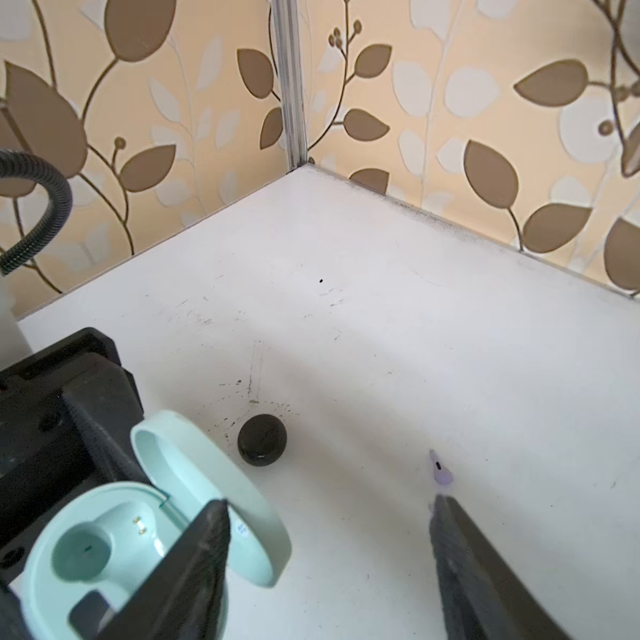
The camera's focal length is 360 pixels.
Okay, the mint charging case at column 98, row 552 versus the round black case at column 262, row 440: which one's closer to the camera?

mint charging case

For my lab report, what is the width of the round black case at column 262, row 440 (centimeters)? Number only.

4.9

